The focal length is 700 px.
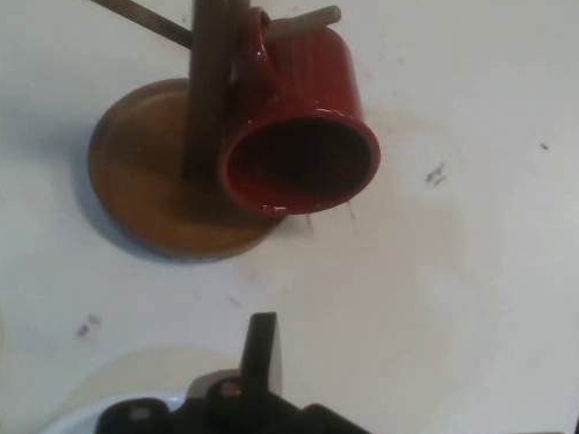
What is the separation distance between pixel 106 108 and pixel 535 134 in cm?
34.3

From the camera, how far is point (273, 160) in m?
0.47

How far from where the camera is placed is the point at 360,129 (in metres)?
0.40

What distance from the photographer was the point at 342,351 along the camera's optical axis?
45.9 centimetres

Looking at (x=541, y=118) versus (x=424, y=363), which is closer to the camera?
(x=424, y=363)

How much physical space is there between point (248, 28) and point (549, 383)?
0.30 metres

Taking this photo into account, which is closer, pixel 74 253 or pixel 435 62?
pixel 74 253

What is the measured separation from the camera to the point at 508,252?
51.7 cm

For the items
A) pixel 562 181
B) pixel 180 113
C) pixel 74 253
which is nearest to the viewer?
pixel 74 253

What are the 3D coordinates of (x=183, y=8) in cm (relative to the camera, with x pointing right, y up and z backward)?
(-8.7, 17.2, -58.2)

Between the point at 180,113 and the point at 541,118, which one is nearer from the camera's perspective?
the point at 180,113

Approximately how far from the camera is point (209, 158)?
466 millimetres

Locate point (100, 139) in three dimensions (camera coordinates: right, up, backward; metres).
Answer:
(-0.129, 0.053, -0.484)

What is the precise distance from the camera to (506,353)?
1.565 ft

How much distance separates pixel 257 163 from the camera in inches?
18.37

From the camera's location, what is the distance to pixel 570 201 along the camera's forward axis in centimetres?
55.0

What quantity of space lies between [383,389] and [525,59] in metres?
0.34

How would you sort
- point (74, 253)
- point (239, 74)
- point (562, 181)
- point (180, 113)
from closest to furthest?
point (239, 74)
point (74, 253)
point (180, 113)
point (562, 181)

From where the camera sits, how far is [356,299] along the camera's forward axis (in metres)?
0.48

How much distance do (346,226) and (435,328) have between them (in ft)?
0.31

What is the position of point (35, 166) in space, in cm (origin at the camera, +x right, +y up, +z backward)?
(-17.4, 3.5, -48.8)

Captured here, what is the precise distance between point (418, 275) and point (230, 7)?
238mm

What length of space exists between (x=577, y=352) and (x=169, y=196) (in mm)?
300
